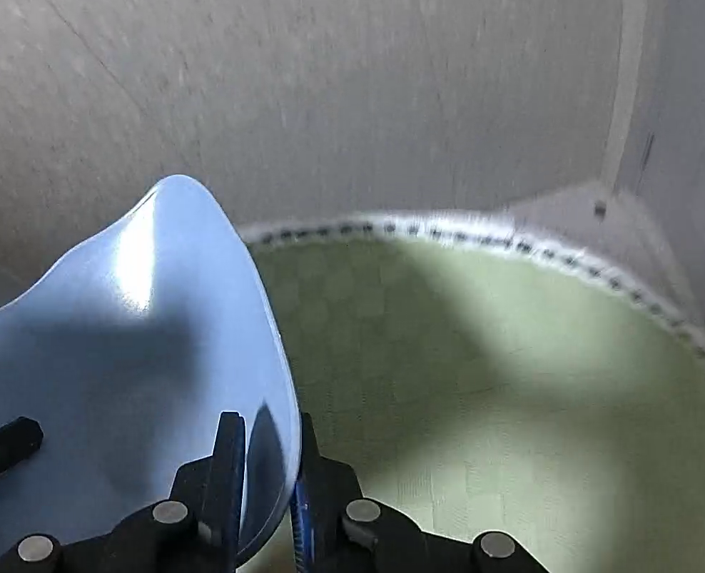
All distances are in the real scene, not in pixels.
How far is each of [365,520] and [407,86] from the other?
930mm

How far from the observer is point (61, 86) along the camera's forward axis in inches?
25.32

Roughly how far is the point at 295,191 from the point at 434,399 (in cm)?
91.2

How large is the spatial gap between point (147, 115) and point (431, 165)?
68.5 centimetres

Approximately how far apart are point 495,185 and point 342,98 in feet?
1.776

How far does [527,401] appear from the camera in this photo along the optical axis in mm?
213

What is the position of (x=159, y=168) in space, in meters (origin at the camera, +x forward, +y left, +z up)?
(0.894, 0.418, 0.270)

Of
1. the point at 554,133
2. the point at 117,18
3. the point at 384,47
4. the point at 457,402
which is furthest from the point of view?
the point at 554,133

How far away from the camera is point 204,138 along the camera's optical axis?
86.6 centimetres

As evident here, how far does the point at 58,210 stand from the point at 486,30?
3.448 ft

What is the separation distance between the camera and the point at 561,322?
22.7cm

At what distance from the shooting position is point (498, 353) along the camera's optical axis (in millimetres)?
229

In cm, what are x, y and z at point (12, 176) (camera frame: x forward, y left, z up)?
(75.7, 74.3, 26.9)

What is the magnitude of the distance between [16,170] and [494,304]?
993 mm

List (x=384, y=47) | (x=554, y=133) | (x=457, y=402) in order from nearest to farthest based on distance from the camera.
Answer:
(x=457, y=402) → (x=384, y=47) → (x=554, y=133)

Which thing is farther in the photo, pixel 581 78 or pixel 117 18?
pixel 581 78

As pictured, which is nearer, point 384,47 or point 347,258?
point 347,258

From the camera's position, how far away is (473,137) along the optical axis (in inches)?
40.68

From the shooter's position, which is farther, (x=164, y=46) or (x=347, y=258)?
(x=164, y=46)

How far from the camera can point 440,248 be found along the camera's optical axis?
0.266m

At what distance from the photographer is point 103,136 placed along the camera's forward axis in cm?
77.2

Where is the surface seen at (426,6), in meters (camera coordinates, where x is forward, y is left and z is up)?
(0.716, -0.165, 0.529)

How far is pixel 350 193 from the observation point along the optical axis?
1.110m
